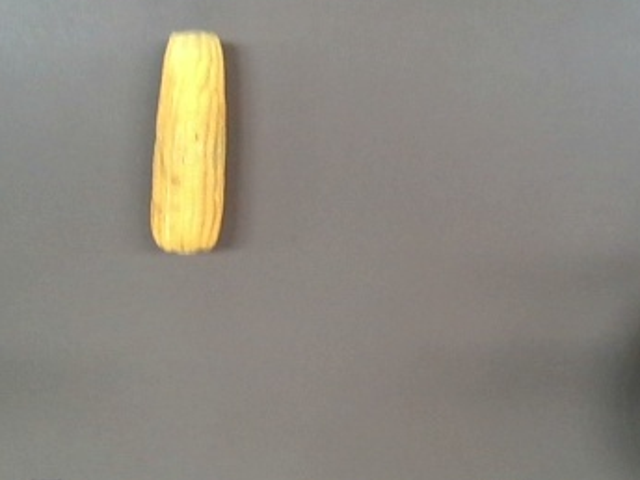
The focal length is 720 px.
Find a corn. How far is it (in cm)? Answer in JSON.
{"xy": [190, 110], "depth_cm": 49.2}
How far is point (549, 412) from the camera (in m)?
0.583
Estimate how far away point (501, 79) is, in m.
0.533
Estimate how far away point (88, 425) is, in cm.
58.8
